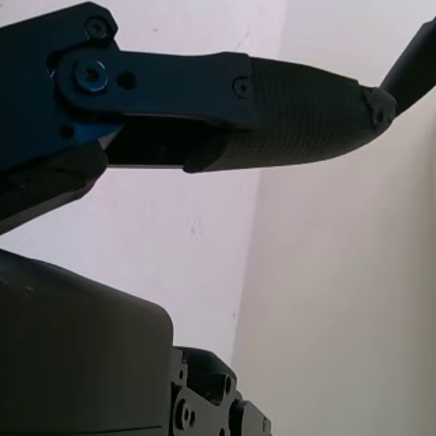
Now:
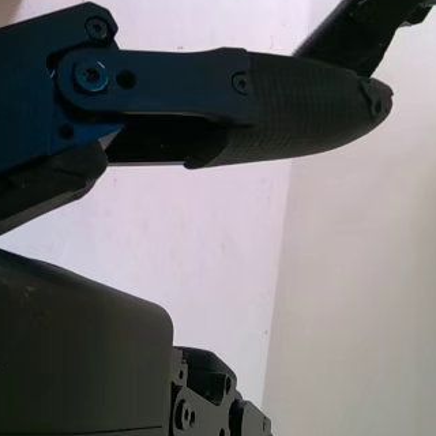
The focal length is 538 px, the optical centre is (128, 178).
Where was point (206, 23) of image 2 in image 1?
[182, 8]
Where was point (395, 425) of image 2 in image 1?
[357, 407]
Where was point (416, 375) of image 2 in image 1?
[378, 359]
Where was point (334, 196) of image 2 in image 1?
[306, 186]
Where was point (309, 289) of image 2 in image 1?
[279, 276]
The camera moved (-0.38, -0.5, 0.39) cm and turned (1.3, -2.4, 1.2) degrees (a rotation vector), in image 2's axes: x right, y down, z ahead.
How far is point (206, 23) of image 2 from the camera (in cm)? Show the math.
In image 1: (182, 8)
Lens distortion: small
With the camera's turn undone = (182, 8) rotated by (-1.3, 2.4, -1.2) degrees = (201, 19)
Disparity in x = 201 - 206 = -5 px, too small to triangulate
Estimated depth ≈ 42.4 cm
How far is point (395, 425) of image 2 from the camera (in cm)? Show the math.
In image 1: (357, 407)
Lens distortion: small
With the camera's turn undone = (357, 407) rotated by (-1.3, 2.4, -1.2) degrees = (392, 421)
Disparity in y = 421 - 425 = -4 px, too small to triangulate
Estimated depth ≈ 70.5 cm
